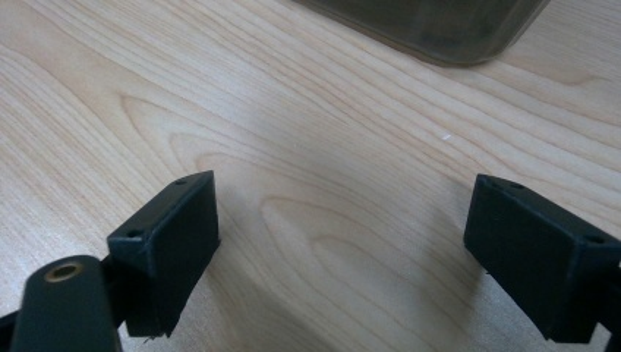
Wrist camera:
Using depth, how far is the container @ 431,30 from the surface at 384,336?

About 11.6 centimetres

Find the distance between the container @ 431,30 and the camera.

About 13.0 centimetres

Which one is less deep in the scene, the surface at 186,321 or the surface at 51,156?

The surface at 186,321

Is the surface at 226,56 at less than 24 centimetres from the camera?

Yes

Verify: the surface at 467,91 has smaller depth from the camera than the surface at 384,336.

No

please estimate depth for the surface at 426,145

About 11.8 centimetres

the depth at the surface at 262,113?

About 12.5 centimetres

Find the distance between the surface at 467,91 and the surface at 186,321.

About 13.2 centimetres

